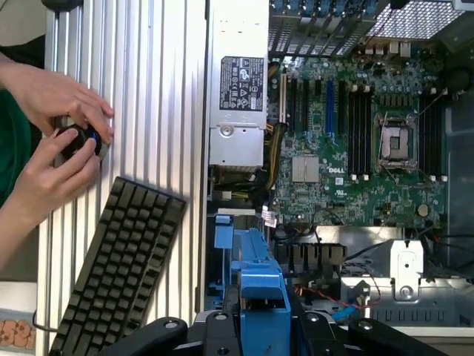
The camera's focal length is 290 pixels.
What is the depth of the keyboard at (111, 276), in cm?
46.2
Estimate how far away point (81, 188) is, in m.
0.456
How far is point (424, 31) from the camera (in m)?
0.436
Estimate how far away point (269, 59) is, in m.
0.491
